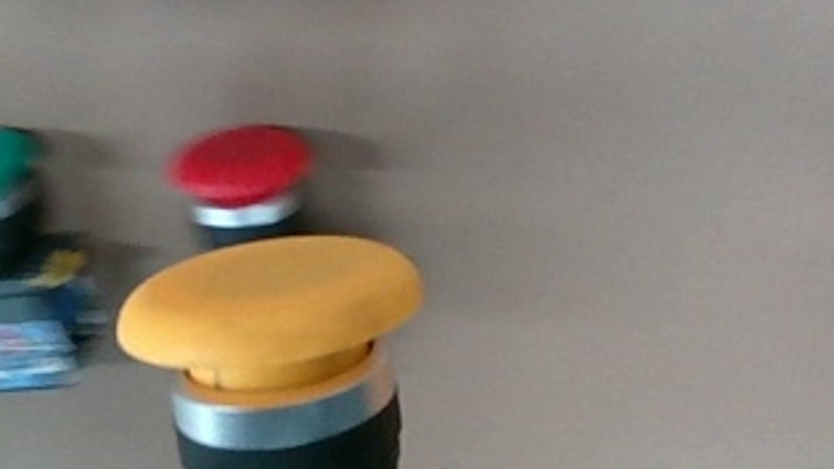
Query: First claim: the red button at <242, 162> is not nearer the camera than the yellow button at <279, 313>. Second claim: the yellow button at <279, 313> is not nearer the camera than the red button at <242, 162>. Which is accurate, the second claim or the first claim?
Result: The first claim.
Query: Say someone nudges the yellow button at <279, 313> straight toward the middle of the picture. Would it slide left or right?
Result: Right.
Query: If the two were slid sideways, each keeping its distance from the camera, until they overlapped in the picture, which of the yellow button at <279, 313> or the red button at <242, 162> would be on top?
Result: The yellow button.
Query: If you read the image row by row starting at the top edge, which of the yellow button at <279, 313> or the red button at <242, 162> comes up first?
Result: The red button.
